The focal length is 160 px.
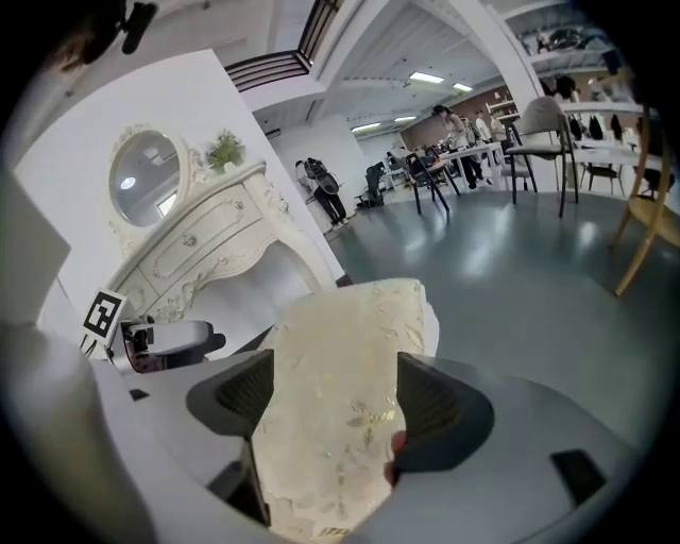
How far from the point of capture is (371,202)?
3453 mm

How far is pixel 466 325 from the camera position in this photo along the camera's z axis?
49.2 centimetres

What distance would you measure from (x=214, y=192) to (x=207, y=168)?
499 mm

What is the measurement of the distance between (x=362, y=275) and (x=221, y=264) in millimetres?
943

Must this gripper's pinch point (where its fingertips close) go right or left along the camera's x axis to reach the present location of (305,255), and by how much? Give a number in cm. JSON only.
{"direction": "left", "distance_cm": 8.9}

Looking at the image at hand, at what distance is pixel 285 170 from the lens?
77.3 centimetres

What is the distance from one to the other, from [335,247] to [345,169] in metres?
2.590

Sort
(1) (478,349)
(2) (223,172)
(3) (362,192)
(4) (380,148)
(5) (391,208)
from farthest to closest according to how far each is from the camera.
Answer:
(4) (380,148), (3) (362,192), (5) (391,208), (2) (223,172), (1) (478,349)

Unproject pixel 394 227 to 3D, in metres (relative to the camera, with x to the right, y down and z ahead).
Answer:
(0.637, -0.523, 1.666)

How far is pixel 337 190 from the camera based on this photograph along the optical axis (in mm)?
2745

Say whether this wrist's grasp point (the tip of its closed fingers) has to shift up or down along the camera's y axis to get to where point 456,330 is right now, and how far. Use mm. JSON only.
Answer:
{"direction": "down", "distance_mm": 154}

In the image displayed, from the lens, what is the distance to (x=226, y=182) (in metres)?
0.345

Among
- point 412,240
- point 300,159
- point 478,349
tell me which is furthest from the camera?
point 300,159

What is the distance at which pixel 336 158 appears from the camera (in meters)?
3.338

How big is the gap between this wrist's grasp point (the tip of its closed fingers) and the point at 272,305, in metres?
0.905

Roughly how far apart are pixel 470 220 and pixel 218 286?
182.7cm

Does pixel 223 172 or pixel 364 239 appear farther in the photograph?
pixel 364 239

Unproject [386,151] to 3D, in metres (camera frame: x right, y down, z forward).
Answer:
(1.652, -4.139, 4.448)

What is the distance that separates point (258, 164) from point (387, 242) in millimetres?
1280

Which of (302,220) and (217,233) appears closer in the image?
(217,233)

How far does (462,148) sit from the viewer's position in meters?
1.631

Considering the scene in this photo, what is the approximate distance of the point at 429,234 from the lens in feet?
3.907

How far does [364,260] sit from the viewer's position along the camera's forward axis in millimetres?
1360

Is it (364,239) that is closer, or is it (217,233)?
(217,233)

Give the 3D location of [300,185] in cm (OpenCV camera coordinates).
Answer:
(-71.0, -175.9, 285.3)

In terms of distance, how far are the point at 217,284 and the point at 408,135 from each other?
679.3 cm

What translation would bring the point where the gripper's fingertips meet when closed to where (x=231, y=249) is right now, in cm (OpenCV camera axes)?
(-27.9, -12.5, 28.1)
